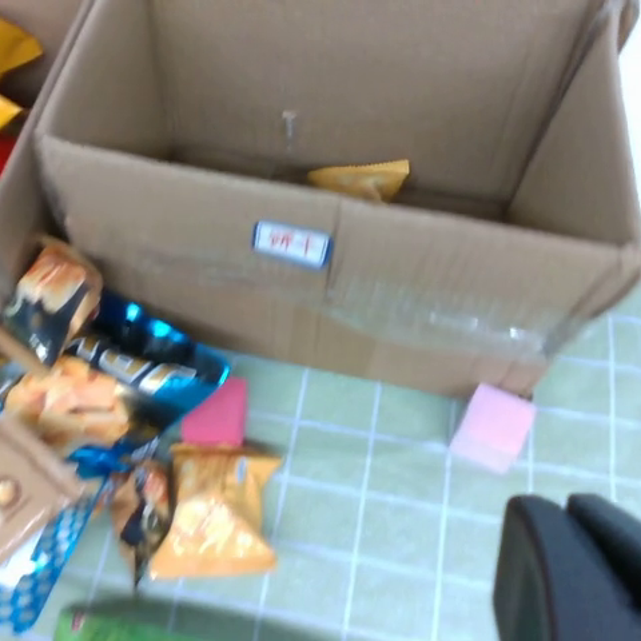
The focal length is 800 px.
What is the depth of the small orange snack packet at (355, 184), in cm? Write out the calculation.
Real size ≈ 6.1 cm
Edges: (320, 188), (405, 179)
Apparent size = √((405 − 320)² + (188 − 179)²) = 85 px
Depth = focal length × real size ÷ apparent size = 800 × 6.1 ÷ 85 = 57.4 cm
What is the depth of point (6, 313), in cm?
46.5
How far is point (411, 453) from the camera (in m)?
0.518
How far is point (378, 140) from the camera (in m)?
0.566
